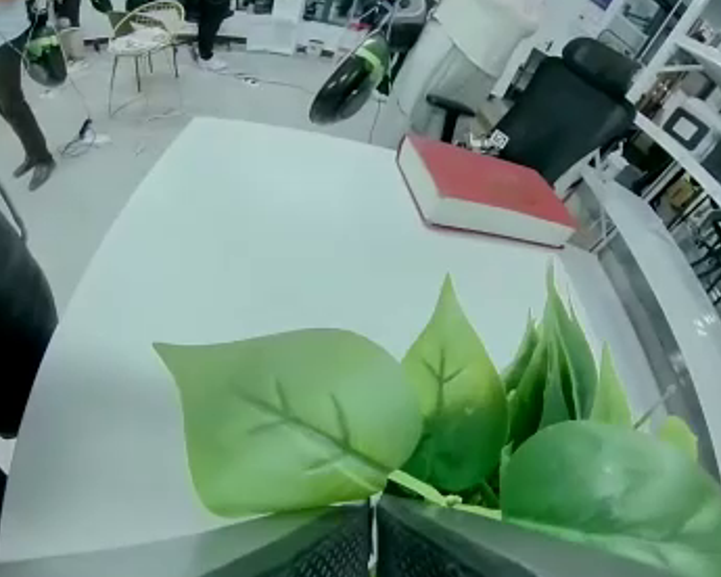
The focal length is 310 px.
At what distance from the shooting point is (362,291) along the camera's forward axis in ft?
1.024

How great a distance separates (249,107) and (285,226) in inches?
102.09

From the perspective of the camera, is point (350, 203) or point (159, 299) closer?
point (159, 299)

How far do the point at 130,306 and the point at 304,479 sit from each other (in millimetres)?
235

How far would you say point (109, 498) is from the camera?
0.475ft

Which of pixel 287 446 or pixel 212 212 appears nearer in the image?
pixel 287 446

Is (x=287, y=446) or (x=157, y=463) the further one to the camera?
(x=157, y=463)

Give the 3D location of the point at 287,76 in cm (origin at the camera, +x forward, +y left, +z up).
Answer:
(301.1, 75.3, 220.5)

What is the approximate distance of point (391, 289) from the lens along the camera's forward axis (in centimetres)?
32.4

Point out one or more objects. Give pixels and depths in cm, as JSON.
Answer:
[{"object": "plant", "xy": [450, 414], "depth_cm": 10.7}]

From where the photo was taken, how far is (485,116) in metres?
3.080

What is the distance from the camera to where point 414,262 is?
36.1 centimetres

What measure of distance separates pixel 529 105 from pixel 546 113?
10.2 cm

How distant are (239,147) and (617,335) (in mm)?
1899

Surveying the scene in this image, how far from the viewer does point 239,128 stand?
1.524 ft

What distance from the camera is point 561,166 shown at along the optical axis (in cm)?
107.5

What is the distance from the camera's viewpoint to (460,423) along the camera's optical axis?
0.106 metres

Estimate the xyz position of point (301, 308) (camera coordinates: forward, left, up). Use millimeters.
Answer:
(280, 53, -17)
